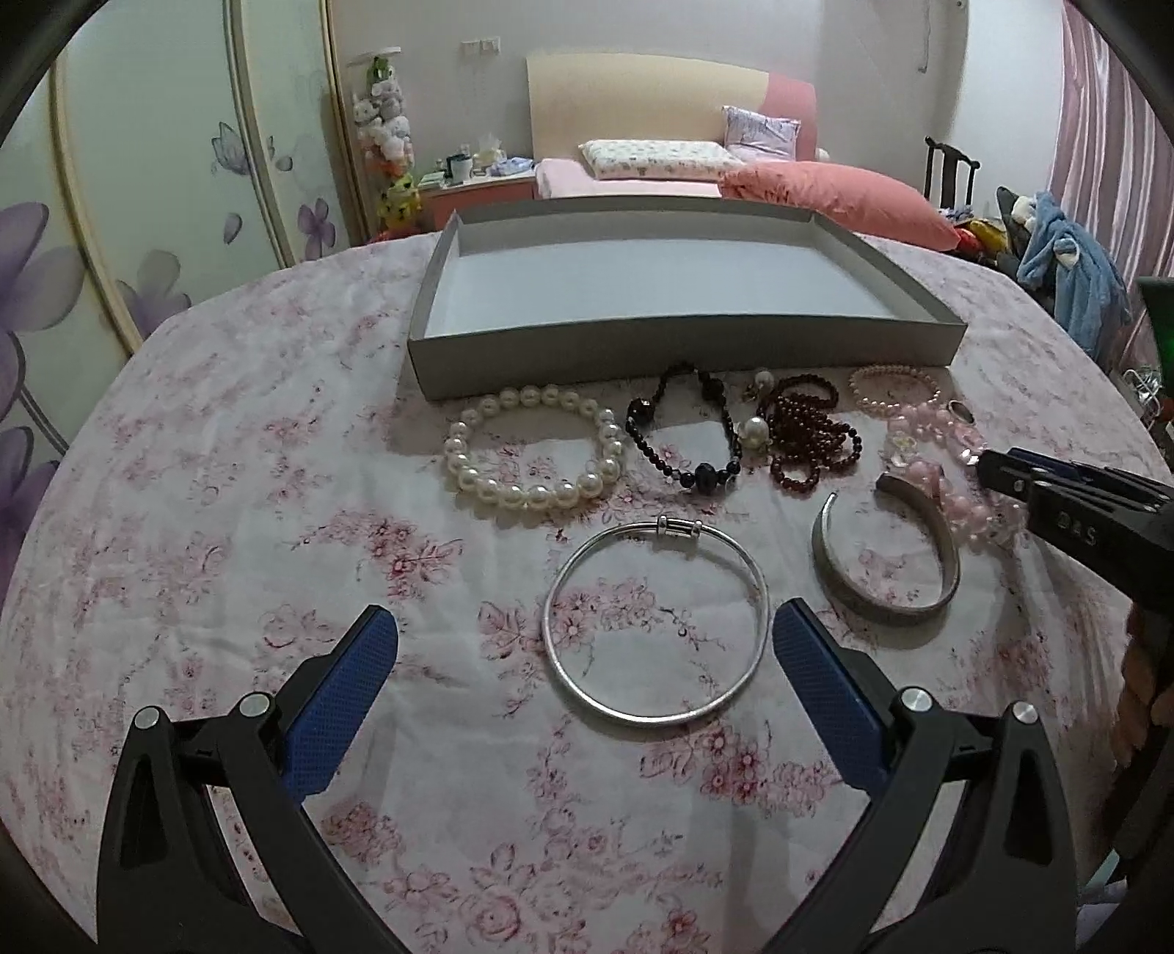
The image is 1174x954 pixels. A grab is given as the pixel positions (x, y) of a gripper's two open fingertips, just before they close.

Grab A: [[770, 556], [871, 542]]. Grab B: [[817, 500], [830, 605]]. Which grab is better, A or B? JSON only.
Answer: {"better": "A", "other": "slips"}

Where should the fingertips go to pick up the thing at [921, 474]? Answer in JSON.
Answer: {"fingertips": [[861, 464], [938, 639]]}

